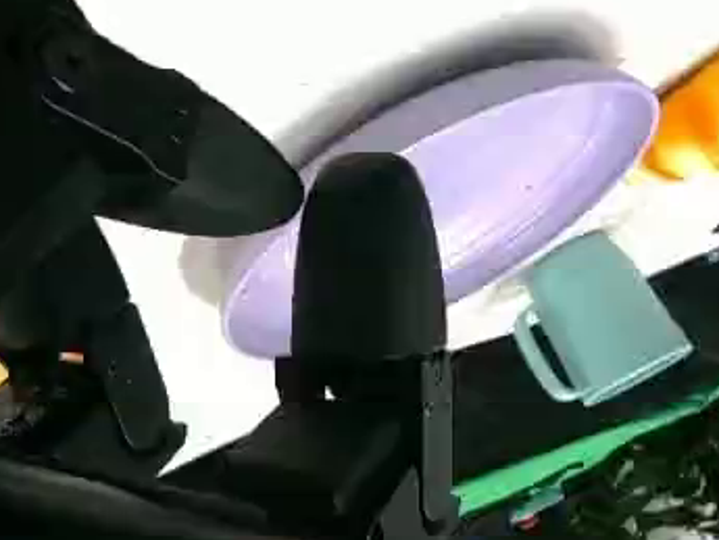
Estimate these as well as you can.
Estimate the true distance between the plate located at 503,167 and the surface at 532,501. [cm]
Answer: 121 cm
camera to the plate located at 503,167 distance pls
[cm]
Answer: 36 cm
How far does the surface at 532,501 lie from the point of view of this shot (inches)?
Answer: 57 in
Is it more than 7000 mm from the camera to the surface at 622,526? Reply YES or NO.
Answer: NO
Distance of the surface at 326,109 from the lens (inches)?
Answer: 10 in
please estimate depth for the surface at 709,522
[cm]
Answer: 384 cm
